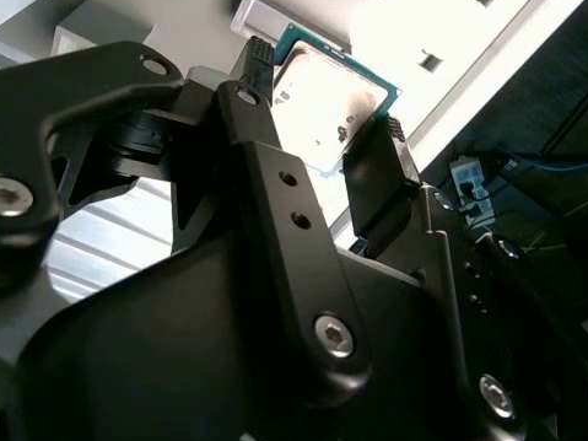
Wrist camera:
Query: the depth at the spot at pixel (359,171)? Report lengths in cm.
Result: That's 15.7 cm.
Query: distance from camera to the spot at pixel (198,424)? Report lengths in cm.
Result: 6.1 cm or so.
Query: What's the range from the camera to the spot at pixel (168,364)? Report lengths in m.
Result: The depth is 0.064 m.
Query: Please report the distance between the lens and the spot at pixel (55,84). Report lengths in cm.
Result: About 8.7 cm.
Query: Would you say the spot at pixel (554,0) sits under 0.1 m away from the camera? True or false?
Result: False.
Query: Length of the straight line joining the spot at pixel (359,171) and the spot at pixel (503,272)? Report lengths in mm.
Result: 56 mm or so.
